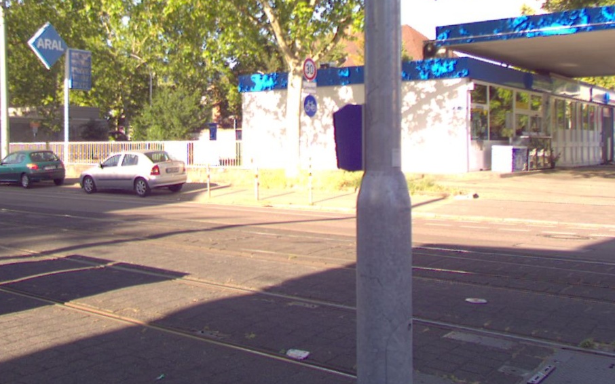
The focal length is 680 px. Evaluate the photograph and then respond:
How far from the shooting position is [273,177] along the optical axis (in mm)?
22626

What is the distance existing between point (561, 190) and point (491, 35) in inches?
237

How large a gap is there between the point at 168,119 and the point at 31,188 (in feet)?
31.4

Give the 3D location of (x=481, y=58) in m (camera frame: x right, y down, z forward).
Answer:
(6.58, -5.04, 27.11)

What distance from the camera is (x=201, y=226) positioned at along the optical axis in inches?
456

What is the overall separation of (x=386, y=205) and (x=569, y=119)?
21788 mm

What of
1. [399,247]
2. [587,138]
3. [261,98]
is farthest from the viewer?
[587,138]

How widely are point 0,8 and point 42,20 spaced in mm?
3754

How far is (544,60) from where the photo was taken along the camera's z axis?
29196mm

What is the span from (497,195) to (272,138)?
11.3m

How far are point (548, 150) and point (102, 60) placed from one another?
39664mm

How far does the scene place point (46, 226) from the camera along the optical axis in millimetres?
11259

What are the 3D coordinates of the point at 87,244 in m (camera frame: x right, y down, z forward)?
(-3.06, 0.72, 9.14)

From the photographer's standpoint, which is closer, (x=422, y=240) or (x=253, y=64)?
(x=422, y=240)

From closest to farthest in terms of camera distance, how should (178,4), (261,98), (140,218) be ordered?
1. (140,218)
2. (178,4)
3. (261,98)

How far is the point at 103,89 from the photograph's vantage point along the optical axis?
5302cm

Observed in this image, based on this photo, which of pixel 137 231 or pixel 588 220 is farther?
pixel 588 220

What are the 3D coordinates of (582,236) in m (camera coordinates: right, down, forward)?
(4.32, 0.65, 11.73)

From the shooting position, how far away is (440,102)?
24145 mm

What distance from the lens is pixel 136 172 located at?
20779 millimetres

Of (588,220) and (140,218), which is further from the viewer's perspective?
(588,220)

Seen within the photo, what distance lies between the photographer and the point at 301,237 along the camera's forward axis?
10.2 m

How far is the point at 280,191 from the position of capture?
2117 centimetres
